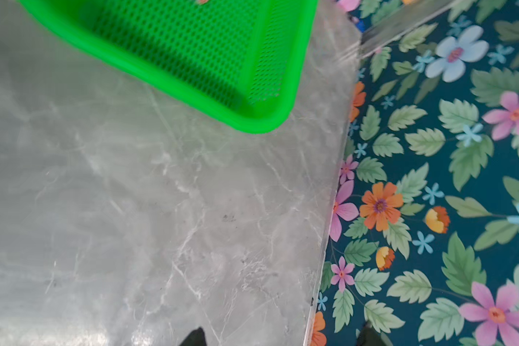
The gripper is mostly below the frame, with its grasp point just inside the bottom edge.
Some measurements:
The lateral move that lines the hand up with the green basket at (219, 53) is 0.083 meters to the left.
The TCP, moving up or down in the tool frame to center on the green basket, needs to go 0.111 meters up.
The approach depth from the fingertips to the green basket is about 0.334 meters.
